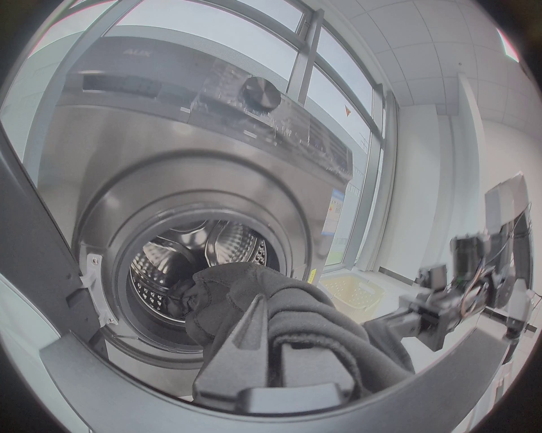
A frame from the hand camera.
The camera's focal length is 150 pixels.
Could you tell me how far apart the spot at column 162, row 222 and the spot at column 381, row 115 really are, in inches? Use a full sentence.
distance from the spot at column 162, row 222 to the spot at column 381, row 115 is roughly 110 in

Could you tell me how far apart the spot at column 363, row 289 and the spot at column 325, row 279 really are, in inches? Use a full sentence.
distance from the spot at column 363, row 289 to the spot at column 325, row 279 is roughly 11 in

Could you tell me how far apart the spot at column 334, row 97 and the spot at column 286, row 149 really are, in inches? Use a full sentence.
distance from the spot at column 334, row 97 to the spot at column 286, row 149 is roughly 60 in

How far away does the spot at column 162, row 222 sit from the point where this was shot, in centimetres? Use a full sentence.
The range from the camera to the spot at column 162, row 222 is 16 cm.

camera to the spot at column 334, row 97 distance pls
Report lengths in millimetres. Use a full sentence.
In this image, the depth of the spot at column 334, row 97 is roughly 1128 mm.

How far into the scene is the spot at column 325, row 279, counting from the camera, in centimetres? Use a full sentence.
Looking through the camera, the spot at column 325, row 279 is about 68 cm away.

